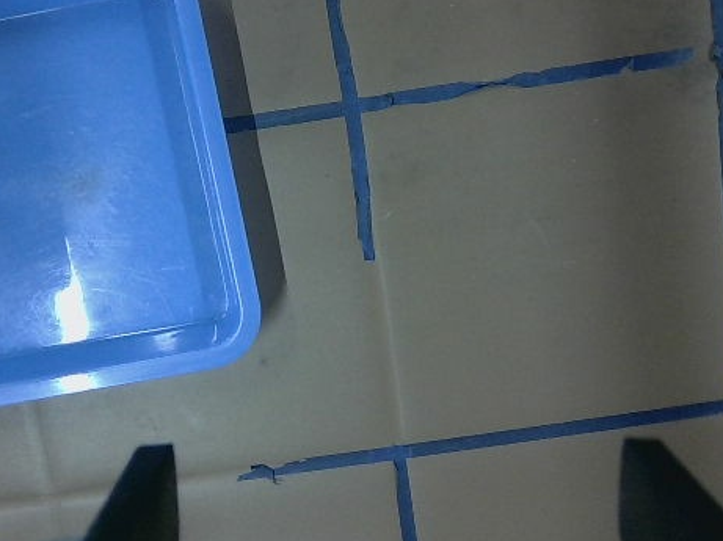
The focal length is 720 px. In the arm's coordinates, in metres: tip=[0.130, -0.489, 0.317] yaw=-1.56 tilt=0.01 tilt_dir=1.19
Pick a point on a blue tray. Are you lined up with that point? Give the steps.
Blue tray: at (43, 240)
Spot straight below the gripper: (366, 239)
Offset right in the picture ≈ -0.213 m
Offset up in the picture ≈ 0.003 m
Picture right, in the arm's axes = (cos(yaw), sin(yaw)) = (cos(-1.56), sin(-1.56)) = (0.011, -1.000)
Picture up, in the arm's axes = (-sin(yaw), cos(yaw)) = (1.000, 0.011)
Move = offset right × picture right + offset up × picture up = -0.213 × (0.011, -1.000) + 0.003 × (1.000, 0.011) = (0.001, 0.213) m
Goal = tip + move = (0.130, -0.489) + (0.001, 0.213) = (0.131, -0.276) m
Distance to move = √(0.001² + 0.213²) = 0.213 m
Lined up (within 0.02 m)? 0.213 ≥ 0.02, so no
